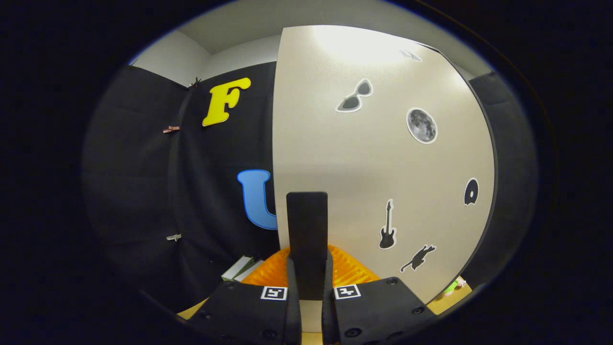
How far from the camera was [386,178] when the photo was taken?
134 millimetres

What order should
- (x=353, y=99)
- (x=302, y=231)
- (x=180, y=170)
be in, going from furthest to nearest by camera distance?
(x=180, y=170) > (x=353, y=99) > (x=302, y=231)

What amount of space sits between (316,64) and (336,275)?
24.0cm

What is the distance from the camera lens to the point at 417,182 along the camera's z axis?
0.432ft

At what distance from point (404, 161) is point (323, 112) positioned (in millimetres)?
98

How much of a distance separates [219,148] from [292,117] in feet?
1.560

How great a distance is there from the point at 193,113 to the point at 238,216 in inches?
21.16

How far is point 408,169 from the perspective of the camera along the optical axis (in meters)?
0.132

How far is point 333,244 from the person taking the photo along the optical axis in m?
0.139

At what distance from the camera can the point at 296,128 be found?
0.143 metres

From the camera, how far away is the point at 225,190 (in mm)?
494

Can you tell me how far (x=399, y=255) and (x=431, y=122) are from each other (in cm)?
18.4

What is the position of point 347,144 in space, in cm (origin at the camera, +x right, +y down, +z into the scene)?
(3.8, -3.3, 13.7)

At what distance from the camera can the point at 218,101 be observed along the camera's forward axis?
1.603 feet

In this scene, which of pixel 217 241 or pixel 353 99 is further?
pixel 217 241

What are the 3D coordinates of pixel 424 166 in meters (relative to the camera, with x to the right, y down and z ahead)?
(0.127, -0.013, 0.131)

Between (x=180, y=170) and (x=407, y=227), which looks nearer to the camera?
(x=407, y=227)

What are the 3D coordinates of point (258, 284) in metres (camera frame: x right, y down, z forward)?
(-0.030, 0.075, 0.068)

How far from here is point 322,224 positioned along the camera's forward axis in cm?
10.7

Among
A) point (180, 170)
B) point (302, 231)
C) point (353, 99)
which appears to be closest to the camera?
point (302, 231)

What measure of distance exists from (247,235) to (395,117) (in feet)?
1.855

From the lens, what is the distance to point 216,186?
49.2 cm

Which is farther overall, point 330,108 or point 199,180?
point 199,180
